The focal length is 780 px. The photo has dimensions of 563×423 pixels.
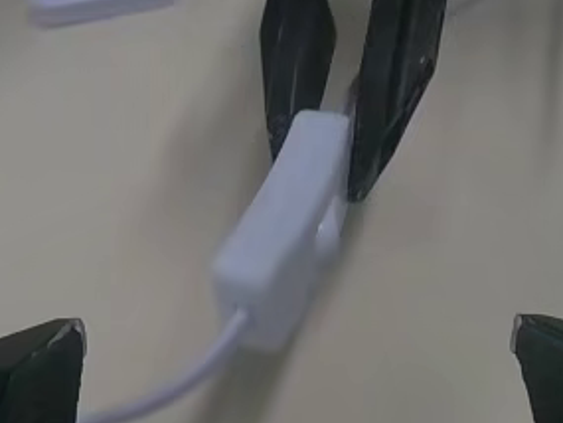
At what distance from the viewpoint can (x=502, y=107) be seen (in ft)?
1.013

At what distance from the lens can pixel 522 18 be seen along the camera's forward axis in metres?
0.348

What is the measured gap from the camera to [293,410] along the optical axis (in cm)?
22.0

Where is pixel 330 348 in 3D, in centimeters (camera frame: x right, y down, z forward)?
(1.5, 4.1, 23.3)

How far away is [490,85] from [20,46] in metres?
0.209

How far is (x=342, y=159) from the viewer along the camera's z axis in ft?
0.563

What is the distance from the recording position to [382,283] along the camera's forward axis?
0.816 ft

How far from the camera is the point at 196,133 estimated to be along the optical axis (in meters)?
0.308

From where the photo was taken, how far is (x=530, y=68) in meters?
0.325

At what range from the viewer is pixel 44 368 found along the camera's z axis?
85 millimetres

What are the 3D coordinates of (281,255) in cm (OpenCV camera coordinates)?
(0.0, 0.9, 14.9)

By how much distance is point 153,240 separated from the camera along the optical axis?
0.878 ft

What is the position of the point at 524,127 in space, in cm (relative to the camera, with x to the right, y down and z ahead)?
(9.1, -3.1, 30.1)
